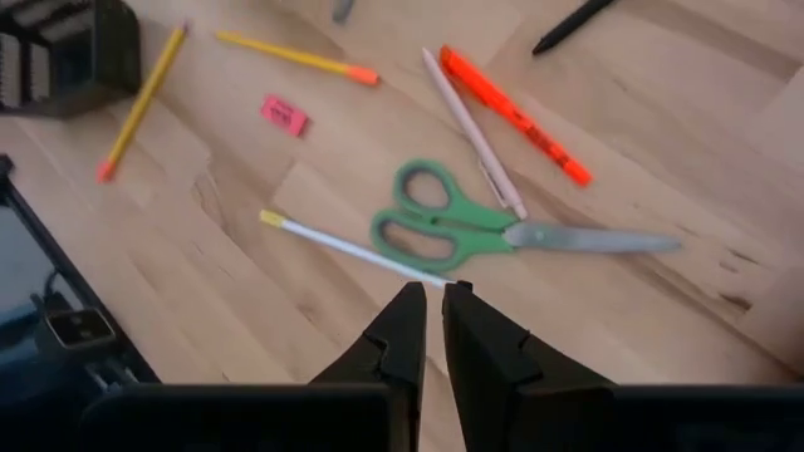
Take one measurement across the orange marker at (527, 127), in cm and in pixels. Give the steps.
Real size ≈ 13.9 cm
Edge pixels: (439, 52), (590, 181)
Size in the image = √((590 - 439)² + (181 - 52)²) = 199 px
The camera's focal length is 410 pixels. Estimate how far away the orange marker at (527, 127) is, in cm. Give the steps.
Depth = focal length · real size / size in the image = 410 · 13.9 / 199 = 28.6 cm
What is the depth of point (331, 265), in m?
0.320
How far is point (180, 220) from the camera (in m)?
0.377
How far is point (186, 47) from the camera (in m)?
0.388
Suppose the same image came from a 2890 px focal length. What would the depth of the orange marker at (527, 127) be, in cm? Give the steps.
Depth = focal length · real size / size in the image = 2890 · 13.9 / 199 = 201.9 cm
